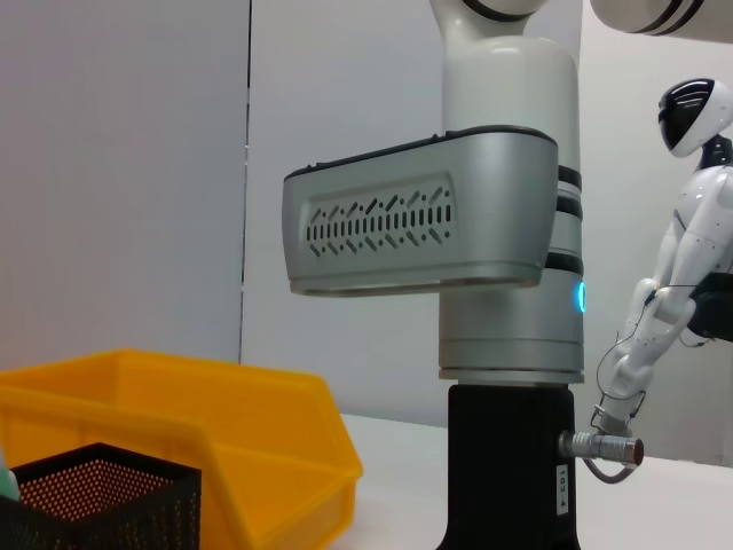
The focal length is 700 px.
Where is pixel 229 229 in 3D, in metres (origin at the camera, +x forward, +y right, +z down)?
(0.877, -0.162, -0.061)

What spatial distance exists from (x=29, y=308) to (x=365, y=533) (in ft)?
1.058

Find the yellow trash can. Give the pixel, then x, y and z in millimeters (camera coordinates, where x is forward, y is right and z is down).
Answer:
(173, 435), at (380, -100, 85)

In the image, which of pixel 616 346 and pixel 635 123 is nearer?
pixel 616 346

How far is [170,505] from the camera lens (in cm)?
31.5

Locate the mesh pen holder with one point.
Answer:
(104, 499)

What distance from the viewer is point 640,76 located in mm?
2484

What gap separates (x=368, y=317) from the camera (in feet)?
2.882

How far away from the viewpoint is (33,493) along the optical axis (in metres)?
0.335

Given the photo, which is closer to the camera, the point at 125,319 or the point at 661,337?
the point at 125,319

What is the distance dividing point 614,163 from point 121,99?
7.207 ft

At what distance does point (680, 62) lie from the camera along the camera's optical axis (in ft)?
8.022

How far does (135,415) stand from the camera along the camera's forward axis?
1.278 ft

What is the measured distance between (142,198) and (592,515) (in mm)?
510

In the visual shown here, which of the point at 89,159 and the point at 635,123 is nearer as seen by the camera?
the point at 89,159

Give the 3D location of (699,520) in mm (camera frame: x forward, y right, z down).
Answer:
(584, 282, 201)

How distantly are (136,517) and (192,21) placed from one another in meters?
0.615

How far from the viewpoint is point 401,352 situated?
870 millimetres

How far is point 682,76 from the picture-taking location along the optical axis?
244.6 cm
